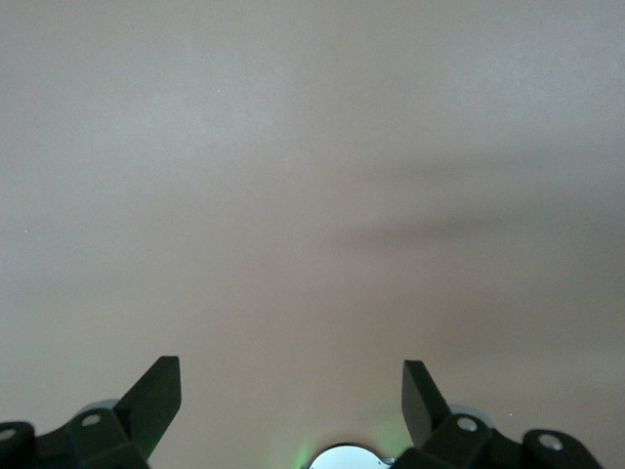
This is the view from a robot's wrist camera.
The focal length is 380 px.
The depth of the spot at 282,169 is 23 inches.
The distance between the lens and the spot at 486,216 is 23 inches.
Measured in 3D, the distance from the spot at 222,290 to the spot at 486,216 is 17 inches.
The image puts the spot at 284,324 at a depth of 25 inches.
The distance from the camera to the spot at 222,290 is 24 inches.
Along the camera's viewing axis, the spot at 606,219 is 23 inches out.
In camera coordinates, the spot at 126,343 has a depth of 26 inches.
